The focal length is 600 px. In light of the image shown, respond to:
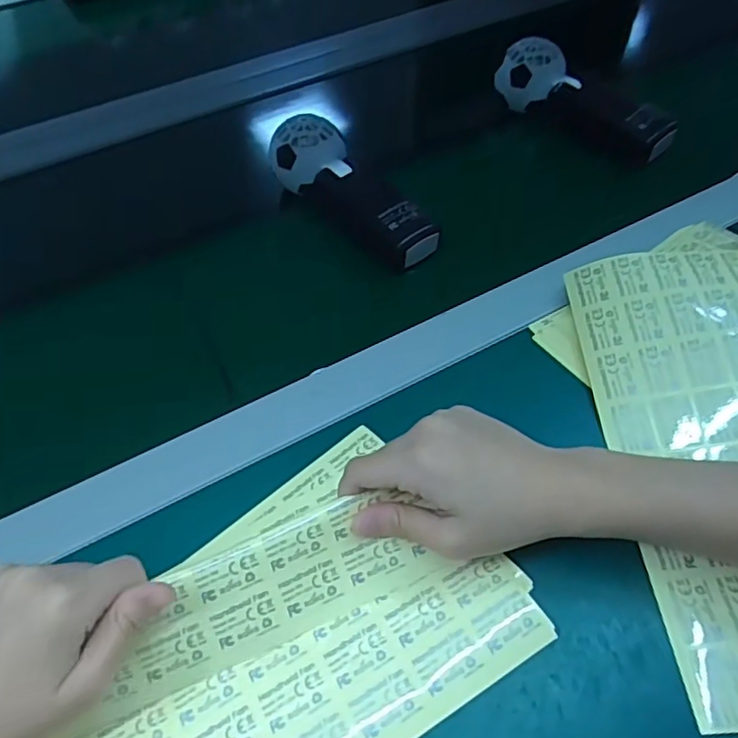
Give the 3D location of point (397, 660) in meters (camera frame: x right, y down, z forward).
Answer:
(0.013, 0.136, 0.280)

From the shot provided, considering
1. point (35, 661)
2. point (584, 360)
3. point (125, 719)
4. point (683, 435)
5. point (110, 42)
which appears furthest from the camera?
point (110, 42)

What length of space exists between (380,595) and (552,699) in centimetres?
9.0

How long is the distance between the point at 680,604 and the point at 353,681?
0.16 meters

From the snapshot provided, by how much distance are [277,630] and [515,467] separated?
0.14 m

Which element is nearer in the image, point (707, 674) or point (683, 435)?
point (707, 674)

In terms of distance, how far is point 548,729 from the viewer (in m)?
0.26

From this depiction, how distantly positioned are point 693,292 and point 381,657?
287mm

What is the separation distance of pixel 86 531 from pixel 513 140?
49.6 centimetres

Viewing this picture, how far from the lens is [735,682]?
268 mm

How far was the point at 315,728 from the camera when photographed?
264mm

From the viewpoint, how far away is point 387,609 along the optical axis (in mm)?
296

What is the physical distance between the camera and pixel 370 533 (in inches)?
11.78

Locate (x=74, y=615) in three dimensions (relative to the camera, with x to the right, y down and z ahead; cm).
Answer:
(-11.6, 9.7, 23.6)

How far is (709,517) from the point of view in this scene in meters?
0.28

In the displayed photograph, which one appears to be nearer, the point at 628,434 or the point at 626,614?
the point at 626,614

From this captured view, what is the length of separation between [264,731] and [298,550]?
78mm

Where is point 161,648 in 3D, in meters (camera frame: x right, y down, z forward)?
(-0.095, 0.127, 0.273)

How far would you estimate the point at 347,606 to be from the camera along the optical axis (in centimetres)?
29.7

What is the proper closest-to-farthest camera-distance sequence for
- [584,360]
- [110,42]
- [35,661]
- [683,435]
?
[35,661]
[683,435]
[584,360]
[110,42]

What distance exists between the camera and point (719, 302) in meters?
0.37

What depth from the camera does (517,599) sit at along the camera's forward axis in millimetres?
295
